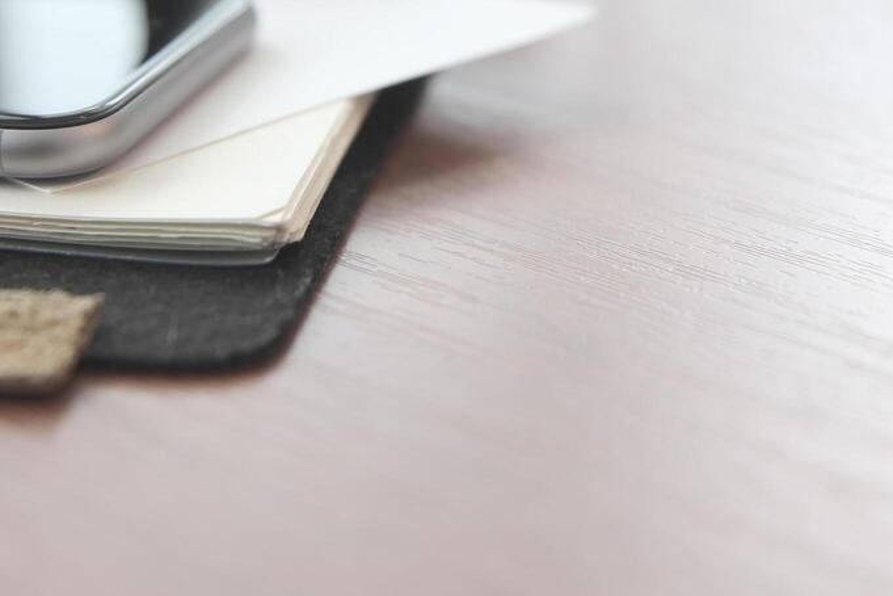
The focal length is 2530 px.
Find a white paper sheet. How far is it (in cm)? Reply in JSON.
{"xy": [344, 38], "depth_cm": 32.9}
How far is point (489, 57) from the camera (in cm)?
34.3
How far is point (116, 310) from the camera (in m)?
0.259
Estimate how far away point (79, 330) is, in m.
0.252
